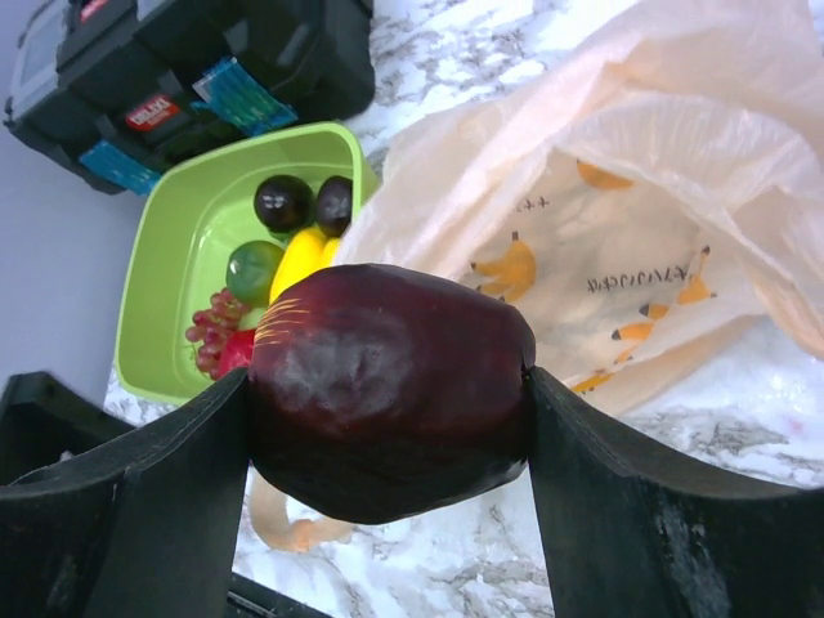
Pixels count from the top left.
Would a line sliding down from the top of the photo reach the dark maroon fruit at (386, 374) before the yellow fruit at (299, 262)?
Answer:
No
If the camera had to face the lime-green tray at (168, 258) squarely, which way would it rotate, right or left?
Answer:
Left
Where would you grab the lime-green tray at (168, 258), its right or left side, to pull it out toward the nearest side edge of the image?
Answer:
Left
If the dark maroon fruit at (386, 374) and the yellow fruit at (299, 262) swapped places, would the dark maroon fruit at (386, 374) end up farther from the camera than it is now?
Answer:
Yes
